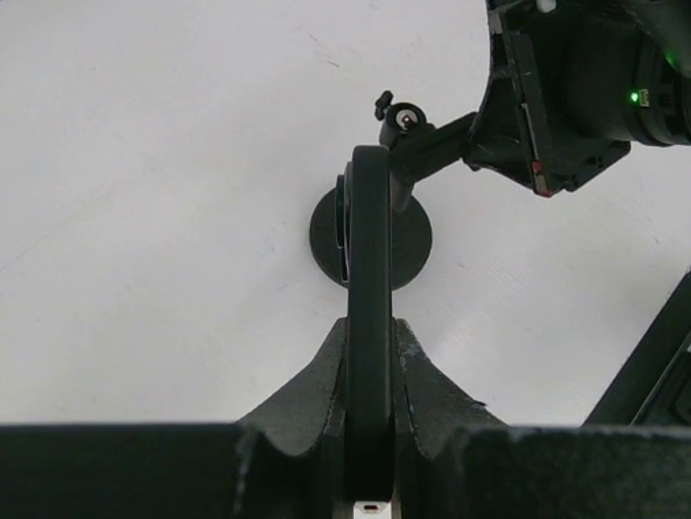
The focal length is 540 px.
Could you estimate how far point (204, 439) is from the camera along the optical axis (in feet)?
0.11

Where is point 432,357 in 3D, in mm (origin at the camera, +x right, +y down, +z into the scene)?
(74, 83, 453)

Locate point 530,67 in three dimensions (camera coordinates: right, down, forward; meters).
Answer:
(0.079, -0.082, 0.225)

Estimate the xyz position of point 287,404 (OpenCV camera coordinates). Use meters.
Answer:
(-0.009, 0.023, 0.086)

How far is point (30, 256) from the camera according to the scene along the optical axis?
0.46 metres

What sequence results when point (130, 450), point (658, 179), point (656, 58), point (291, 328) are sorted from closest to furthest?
1. point (130, 450)
2. point (656, 58)
3. point (291, 328)
4. point (658, 179)

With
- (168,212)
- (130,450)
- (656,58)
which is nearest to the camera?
(130,450)

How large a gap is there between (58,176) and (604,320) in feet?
1.69

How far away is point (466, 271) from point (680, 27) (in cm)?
34.8

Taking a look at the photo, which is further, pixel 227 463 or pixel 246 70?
pixel 246 70

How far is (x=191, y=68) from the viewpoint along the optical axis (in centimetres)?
55.6

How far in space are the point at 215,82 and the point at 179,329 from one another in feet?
0.85

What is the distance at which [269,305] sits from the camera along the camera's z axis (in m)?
0.46

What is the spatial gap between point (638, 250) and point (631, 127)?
0.35m

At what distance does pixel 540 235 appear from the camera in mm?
508

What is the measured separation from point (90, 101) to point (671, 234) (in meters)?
0.59

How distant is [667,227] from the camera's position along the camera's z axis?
1.717 feet

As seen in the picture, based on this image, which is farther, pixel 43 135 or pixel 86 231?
pixel 43 135

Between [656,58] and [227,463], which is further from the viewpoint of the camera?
[656,58]

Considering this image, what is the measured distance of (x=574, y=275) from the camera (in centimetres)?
49.4

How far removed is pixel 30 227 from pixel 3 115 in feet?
0.41

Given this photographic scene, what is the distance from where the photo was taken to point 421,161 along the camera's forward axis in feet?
1.04

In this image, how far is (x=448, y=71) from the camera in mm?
582
